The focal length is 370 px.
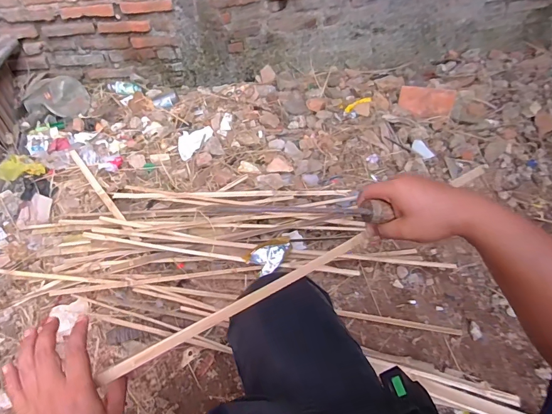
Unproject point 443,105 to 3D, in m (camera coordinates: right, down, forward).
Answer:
(0.638, -0.395, 1.519)

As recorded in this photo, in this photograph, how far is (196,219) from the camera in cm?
113.5

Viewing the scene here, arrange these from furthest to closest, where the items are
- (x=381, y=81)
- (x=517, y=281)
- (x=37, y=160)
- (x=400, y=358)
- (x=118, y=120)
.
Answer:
(x=381, y=81) > (x=118, y=120) > (x=37, y=160) > (x=400, y=358) > (x=517, y=281)

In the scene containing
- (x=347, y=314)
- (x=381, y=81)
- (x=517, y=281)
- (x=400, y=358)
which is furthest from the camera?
(x=381, y=81)

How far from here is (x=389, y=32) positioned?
66.93 inches

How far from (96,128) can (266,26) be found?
0.81 metres

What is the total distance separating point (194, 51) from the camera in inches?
60.52

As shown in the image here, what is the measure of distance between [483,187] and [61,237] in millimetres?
1407

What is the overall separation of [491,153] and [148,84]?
1394 mm

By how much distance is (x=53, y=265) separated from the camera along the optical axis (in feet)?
3.44

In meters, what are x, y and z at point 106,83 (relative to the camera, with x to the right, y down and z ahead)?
(-0.738, -0.534, 1.551)

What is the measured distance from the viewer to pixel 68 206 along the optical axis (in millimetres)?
1204

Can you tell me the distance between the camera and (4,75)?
4.569 ft

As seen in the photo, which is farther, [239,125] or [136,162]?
[239,125]

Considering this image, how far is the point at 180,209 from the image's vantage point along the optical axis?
1.16 m

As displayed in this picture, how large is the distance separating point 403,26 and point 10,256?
1767 mm

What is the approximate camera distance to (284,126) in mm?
1460

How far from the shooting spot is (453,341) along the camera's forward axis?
3.257 feet

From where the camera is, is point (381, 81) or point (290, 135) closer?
point (290, 135)

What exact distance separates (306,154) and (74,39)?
105.7 centimetres

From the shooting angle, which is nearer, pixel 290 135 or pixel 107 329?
pixel 107 329

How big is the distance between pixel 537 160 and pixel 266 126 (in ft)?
3.22

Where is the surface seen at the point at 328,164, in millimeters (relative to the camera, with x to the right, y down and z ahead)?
(183, -153, 1378)
